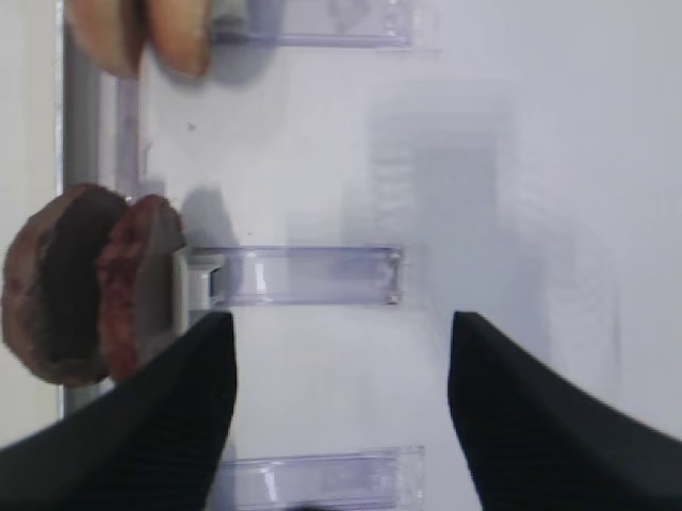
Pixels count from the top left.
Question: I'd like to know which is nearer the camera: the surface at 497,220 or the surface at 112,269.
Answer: the surface at 112,269

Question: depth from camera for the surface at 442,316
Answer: 12.3 inches

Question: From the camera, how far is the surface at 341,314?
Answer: 12.1 inches

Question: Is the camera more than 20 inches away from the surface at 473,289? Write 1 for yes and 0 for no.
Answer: 0

